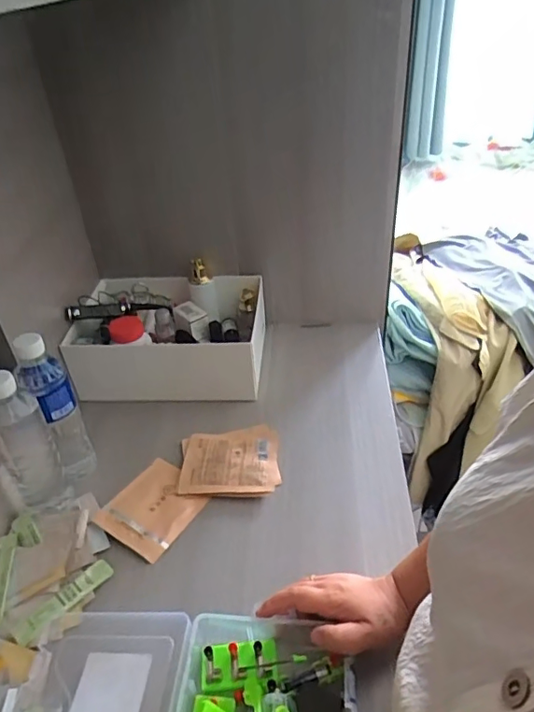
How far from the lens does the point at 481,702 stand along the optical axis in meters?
0.245

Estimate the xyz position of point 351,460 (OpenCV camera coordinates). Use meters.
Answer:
(0.117, 0.144, 0.727)

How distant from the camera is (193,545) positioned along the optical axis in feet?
2.081

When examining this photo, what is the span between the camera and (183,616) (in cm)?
53.1

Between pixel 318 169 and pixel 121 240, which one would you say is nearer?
pixel 121 240

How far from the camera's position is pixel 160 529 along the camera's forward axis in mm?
647

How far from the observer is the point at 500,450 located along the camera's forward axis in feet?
1.016

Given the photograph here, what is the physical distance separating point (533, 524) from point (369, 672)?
33.9cm

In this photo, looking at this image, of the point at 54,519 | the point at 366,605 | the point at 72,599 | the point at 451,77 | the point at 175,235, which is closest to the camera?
the point at 366,605

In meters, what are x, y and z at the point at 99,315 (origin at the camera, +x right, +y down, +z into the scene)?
(-0.263, -0.064, 0.825)

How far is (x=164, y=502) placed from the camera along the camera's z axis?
0.676 m

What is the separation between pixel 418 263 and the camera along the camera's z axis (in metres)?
1.260

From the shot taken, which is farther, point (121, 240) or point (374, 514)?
point (121, 240)

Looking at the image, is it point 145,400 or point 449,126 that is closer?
point 145,400

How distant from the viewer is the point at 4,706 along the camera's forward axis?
0.484 m

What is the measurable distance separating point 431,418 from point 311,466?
0.433 m

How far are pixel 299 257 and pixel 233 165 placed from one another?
201mm

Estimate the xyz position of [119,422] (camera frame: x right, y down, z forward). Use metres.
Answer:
(-0.240, 0.108, 0.853)

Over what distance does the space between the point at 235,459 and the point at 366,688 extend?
312 millimetres

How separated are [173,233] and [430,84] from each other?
157.3cm

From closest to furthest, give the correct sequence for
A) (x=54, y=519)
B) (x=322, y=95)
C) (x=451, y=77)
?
1. (x=54, y=519)
2. (x=322, y=95)
3. (x=451, y=77)

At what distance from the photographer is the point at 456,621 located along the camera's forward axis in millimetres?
276

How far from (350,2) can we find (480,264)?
2.219ft
